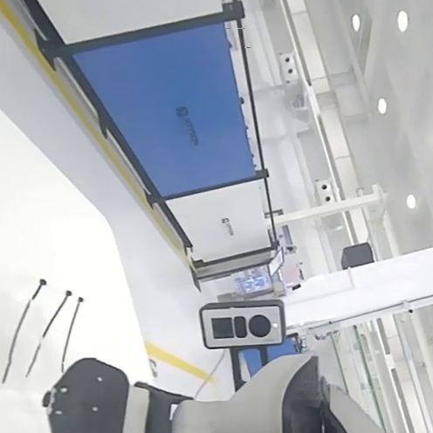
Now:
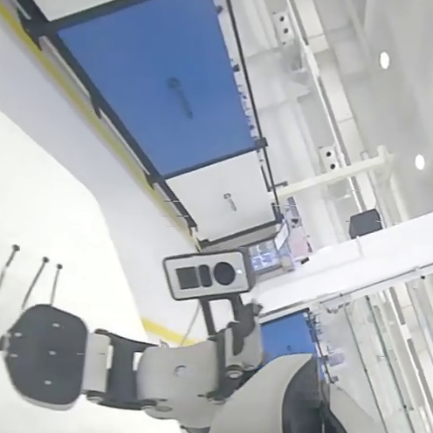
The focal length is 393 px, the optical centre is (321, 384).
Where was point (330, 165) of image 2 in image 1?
[325, 198]
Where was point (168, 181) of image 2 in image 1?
[168, 202]
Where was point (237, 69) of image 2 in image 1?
[244, 102]
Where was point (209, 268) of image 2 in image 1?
[245, 320]
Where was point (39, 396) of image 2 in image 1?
out of view
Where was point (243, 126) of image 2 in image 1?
[246, 155]
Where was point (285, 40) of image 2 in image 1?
[289, 79]
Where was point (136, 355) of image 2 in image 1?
[172, 408]
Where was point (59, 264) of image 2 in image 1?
[81, 298]
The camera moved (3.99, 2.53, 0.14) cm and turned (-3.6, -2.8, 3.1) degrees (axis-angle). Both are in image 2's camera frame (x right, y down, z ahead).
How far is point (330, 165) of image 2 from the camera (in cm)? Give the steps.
Same point in image 1: (325, 198)
Lens distortion: small
With the camera's turn undone = (325, 198) rotated by (3.6, 2.8, -3.1) degrees = (334, 166)
Disparity in x = 334 - 330 = 4 px, too small to triangulate
Estimated depth: about 447.9 cm
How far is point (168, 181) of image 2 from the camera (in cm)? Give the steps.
Same point in image 1: (168, 202)
Lens distortion: small
With the camera's turn undone = (168, 202) rotated by (3.6, 2.8, -3.1) degrees = (175, 183)
Disparity in x = 175 - 168 = 7 px, too small to triangulate
Estimated depth: about 307.6 cm
